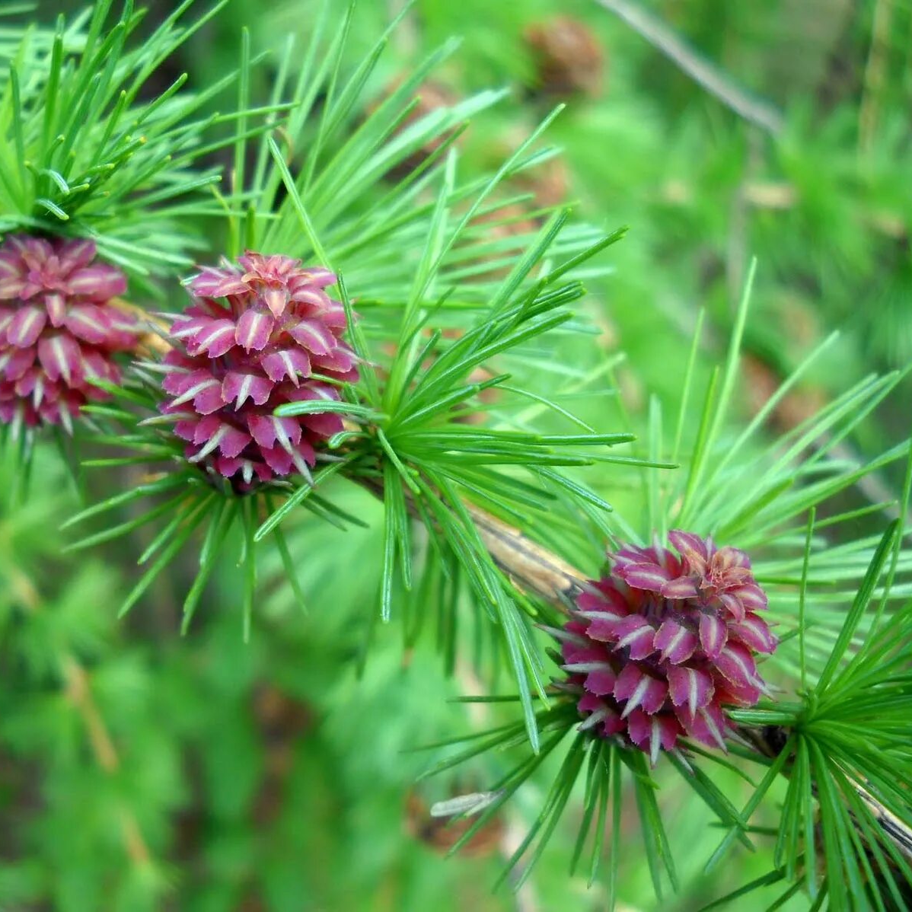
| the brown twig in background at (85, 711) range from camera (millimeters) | 225 |
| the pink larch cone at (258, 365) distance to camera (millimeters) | 111 |
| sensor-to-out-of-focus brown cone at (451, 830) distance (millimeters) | 185 |
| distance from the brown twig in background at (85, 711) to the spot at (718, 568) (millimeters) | 146 |
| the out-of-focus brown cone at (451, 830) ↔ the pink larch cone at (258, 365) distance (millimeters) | 102 |
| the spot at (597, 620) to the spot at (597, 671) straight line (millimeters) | 5 |
